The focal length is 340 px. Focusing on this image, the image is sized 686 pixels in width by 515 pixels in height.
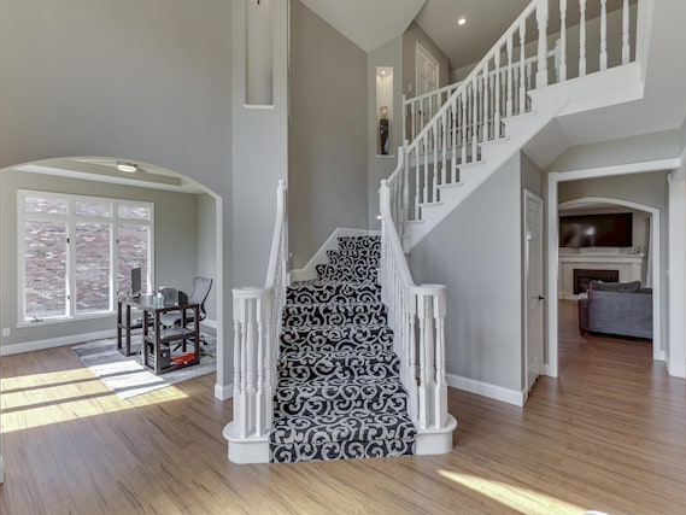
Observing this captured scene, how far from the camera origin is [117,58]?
280 centimetres

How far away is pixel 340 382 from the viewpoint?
279 centimetres

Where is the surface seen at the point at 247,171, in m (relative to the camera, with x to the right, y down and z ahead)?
(-1.03, -0.93, 3.72)

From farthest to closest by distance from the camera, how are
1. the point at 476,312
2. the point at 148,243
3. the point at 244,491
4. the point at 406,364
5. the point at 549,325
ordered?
the point at 148,243
the point at 549,325
the point at 476,312
the point at 406,364
the point at 244,491

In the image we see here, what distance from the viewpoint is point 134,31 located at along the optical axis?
2903 millimetres

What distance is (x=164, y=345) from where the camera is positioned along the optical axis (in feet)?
15.4

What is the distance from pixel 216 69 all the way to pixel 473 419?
4181 mm

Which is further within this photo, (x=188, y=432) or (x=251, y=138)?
(x=251, y=138)

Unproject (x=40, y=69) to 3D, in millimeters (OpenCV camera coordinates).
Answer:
(-2124, -1319, 2380)

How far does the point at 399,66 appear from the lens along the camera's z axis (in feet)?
17.2

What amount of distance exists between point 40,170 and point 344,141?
15.1 feet

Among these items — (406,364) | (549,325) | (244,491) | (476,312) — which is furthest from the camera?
(549,325)

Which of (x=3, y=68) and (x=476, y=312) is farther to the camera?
(x=476, y=312)

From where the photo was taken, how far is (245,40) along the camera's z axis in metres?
3.67

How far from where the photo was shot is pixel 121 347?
526 centimetres

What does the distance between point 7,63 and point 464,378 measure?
4.63 meters

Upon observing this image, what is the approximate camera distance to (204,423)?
3.00 meters

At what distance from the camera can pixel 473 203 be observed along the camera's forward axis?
3637 mm

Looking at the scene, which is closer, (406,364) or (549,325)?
(406,364)

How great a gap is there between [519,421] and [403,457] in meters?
1.25

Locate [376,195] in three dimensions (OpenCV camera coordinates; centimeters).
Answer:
(52, -94, 531)

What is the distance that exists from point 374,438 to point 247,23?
4.36 meters

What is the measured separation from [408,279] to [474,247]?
4.23 ft
